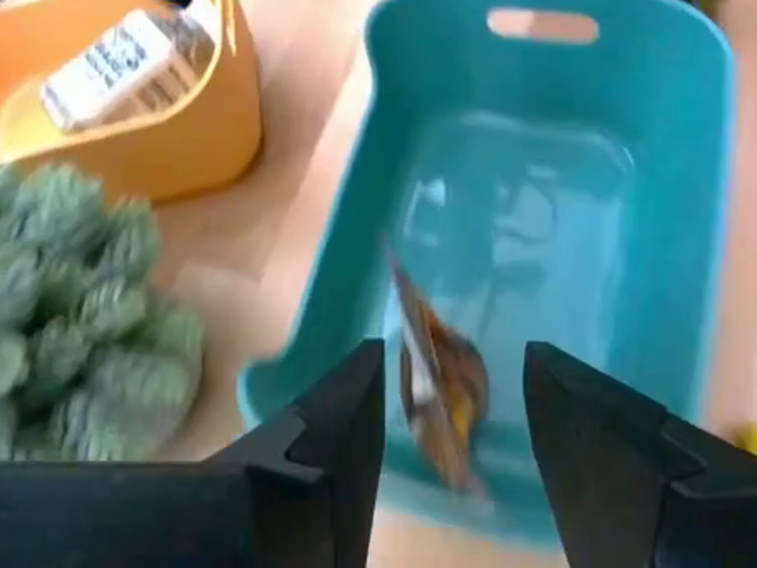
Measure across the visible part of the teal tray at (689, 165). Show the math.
Physical size ≈ 15.1 cm
Opposite edges: (342, 184), (715, 317)
Apparent size = √((715 − 342)² + (317 − 184)²) = 396 px
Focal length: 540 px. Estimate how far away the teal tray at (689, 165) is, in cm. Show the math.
Depth = focal length × physical size ÷ apparent size = 540 × 15.1 ÷ 396 = 20.6 cm
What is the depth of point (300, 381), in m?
0.222
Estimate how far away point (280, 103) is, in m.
0.327
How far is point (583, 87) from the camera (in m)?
0.257
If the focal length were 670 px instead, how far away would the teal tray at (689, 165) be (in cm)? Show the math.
Depth = focal length × physical size ÷ apparent size = 670 × 15.1 ÷ 396 = 25.5 cm
